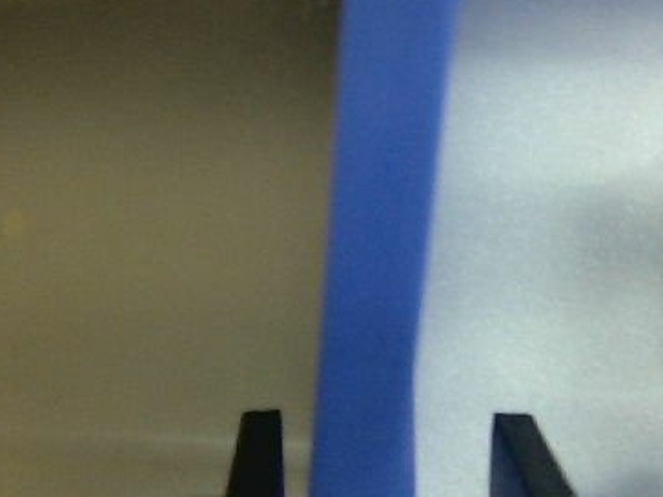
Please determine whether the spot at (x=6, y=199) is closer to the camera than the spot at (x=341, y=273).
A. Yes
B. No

B

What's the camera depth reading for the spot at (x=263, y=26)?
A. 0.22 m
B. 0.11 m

A

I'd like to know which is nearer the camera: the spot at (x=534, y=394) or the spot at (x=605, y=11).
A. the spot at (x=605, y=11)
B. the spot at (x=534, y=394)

A

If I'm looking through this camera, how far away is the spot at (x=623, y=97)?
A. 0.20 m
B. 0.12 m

A

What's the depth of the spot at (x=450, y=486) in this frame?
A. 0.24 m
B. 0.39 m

A

